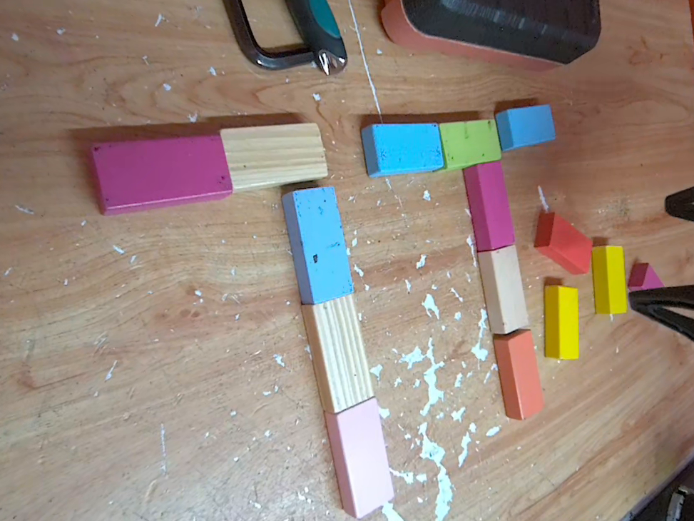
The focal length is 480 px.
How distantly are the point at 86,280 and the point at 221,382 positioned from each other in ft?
0.261

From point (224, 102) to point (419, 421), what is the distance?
222 mm

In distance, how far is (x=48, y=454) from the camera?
20.3cm

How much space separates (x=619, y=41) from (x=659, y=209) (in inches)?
6.87

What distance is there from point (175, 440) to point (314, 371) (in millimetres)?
83

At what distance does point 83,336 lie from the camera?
8.48 inches

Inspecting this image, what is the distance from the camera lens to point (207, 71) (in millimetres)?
259

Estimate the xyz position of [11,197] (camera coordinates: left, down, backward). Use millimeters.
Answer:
(143, -25, -205)

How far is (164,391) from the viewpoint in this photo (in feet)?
0.762

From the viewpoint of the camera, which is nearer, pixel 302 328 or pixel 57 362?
pixel 57 362

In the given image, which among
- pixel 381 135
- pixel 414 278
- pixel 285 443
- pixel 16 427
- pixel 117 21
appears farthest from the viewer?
pixel 414 278

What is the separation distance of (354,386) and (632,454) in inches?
13.91

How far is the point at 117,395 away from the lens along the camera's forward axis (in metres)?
0.220

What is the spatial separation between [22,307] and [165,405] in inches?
2.92

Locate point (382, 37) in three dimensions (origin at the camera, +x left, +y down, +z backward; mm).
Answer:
(-24, -139, -330)

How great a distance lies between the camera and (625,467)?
1.497 ft

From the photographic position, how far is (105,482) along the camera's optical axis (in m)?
0.215

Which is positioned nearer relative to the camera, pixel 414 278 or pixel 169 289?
pixel 169 289

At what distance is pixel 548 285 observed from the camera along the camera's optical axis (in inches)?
16.21

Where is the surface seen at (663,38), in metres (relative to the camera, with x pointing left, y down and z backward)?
(-0.369, -0.240, -0.570)

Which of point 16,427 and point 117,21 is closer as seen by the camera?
point 16,427

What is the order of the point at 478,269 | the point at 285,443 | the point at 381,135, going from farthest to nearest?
the point at 478,269 → the point at 381,135 → the point at 285,443

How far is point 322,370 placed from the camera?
0.272 meters
